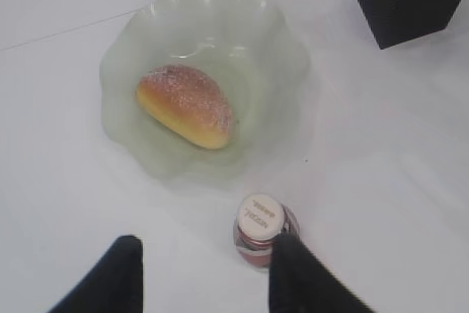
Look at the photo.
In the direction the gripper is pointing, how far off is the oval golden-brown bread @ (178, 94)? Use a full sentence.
The remaining forward travel before the fingers are even with the oval golden-brown bread @ (178, 94) is 37.5 centimetres.
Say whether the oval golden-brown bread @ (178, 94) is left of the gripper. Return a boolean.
True
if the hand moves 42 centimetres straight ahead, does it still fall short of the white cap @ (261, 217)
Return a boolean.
False
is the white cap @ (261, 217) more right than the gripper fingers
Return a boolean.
True
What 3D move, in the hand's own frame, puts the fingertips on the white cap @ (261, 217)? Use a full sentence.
Move the gripper 4.1 centimetres to the right, 9.9 centimetres down and 19.8 centimetres forward.
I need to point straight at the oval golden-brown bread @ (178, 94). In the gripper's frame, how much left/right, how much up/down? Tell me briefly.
You'd move 2.2 centimetres to the left and 6.2 centimetres down.
